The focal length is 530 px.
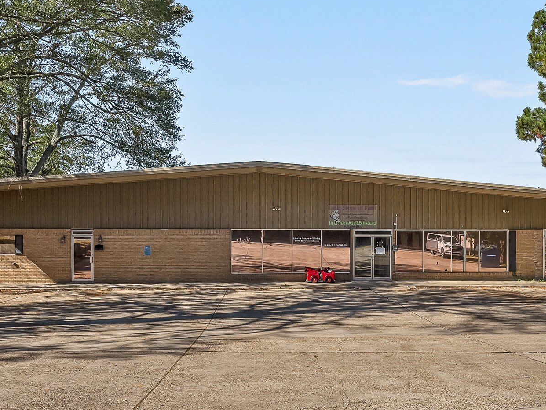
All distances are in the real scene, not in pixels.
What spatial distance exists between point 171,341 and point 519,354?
606 centimetres

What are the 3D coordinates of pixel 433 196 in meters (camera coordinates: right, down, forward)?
(7.27, -0.37, 23.43)

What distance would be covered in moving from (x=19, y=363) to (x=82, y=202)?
53.6ft

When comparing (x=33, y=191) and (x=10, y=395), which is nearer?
(x=10, y=395)

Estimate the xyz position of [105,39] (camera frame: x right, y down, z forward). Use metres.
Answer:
(-8.50, -8.42, 27.49)

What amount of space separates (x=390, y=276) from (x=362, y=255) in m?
1.64

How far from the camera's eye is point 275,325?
11.9 metres

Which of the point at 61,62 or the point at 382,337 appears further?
the point at 61,62

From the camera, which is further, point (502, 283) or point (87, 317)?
point (502, 283)

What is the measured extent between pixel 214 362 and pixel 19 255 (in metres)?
18.2

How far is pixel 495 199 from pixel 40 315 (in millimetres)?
19172

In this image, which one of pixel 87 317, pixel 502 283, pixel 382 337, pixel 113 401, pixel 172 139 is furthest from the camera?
pixel 172 139

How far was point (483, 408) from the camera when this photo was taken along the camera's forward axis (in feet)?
17.9

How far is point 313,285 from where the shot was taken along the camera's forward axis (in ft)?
72.0

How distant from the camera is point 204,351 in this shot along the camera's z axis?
28.8 ft

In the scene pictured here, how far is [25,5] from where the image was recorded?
2437 centimetres

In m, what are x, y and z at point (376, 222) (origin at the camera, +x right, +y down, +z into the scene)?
(4.62, 0.77, 23.27)

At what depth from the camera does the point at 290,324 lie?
12.0 m

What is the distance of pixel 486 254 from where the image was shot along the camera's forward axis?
77.8 feet

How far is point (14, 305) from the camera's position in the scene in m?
15.8

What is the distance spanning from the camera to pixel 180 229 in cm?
2304

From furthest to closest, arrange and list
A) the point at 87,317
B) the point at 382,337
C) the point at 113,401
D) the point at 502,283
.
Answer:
the point at 502,283 > the point at 87,317 > the point at 382,337 > the point at 113,401

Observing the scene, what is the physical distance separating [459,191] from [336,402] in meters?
19.1
